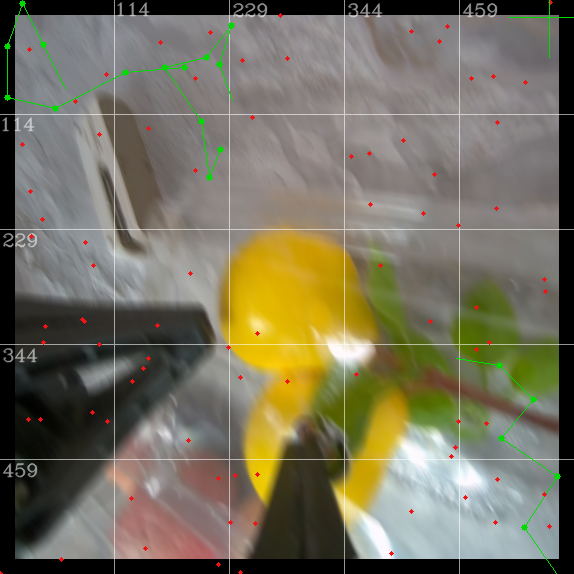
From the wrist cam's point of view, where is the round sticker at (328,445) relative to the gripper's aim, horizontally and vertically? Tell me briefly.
0.007 m right and 0.005 m up.
